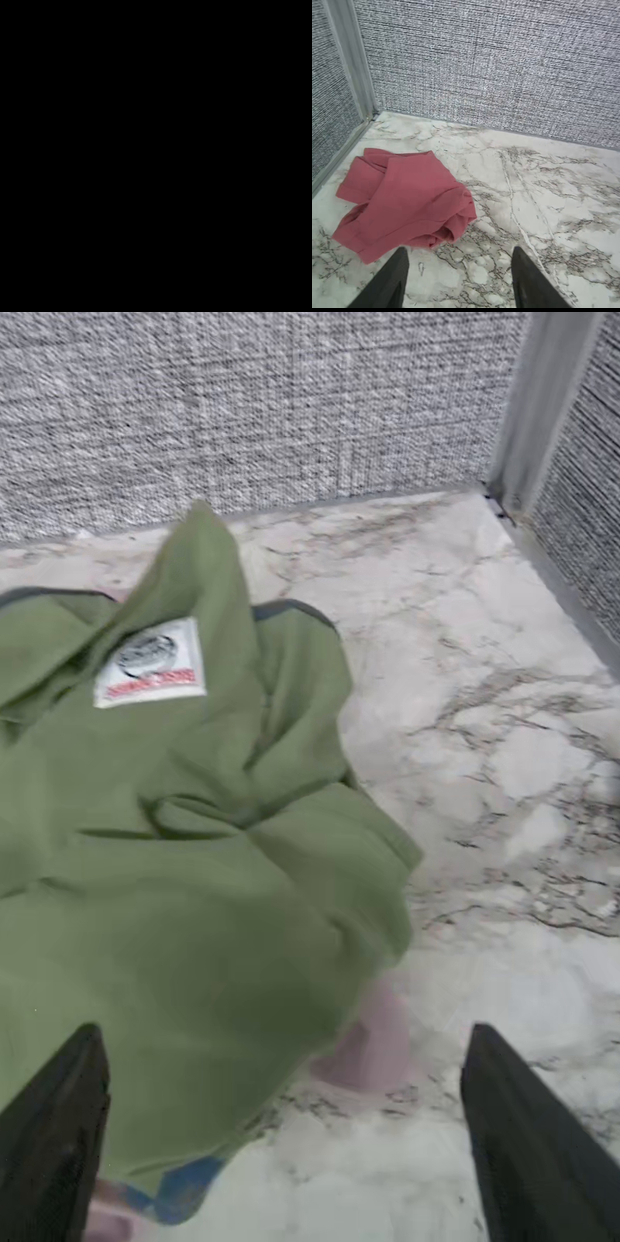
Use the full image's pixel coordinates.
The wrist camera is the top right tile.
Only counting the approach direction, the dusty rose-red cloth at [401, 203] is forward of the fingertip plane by 0.151 m.
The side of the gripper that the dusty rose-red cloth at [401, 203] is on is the left.
